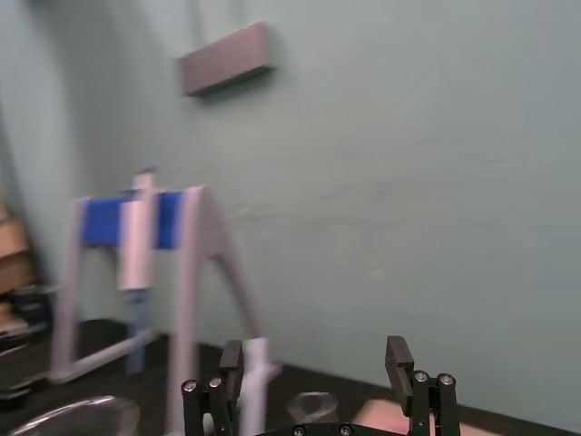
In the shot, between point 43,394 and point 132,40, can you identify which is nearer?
point 43,394

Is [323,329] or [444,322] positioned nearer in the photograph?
[444,322]

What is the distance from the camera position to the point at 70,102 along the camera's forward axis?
123.2 centimetres

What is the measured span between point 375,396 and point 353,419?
1.79 inches

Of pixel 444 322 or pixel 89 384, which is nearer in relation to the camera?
pixel 89 384

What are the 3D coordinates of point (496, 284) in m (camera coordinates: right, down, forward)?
(0.337, 0.102, 0.591)

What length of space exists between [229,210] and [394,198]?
16.76 inches

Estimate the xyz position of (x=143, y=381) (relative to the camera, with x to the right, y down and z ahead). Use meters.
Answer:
(-0.223, 0.233, 0.526)

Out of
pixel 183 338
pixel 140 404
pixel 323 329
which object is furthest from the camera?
pixel 323 329

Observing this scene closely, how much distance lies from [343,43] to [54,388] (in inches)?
29.30

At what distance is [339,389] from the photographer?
45.0 centimetres

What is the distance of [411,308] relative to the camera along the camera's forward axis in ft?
2.243

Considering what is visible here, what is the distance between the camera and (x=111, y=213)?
51.3cm

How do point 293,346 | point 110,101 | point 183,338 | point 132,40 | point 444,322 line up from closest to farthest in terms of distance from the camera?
point 183,338, point 444,322, point 293,346, point 132,40, point 110,101

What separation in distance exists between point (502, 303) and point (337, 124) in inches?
17.02

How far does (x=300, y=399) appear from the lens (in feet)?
1.214

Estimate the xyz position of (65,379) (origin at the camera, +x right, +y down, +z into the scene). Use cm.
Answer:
(-34.9, 23.8, 54.1)

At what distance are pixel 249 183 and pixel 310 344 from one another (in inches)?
15.99

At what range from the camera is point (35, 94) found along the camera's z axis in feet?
4.467

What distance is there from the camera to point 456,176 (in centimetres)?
59.5

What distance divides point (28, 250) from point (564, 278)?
1.894 m

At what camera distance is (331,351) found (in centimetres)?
81.1

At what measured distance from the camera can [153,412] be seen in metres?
0.447
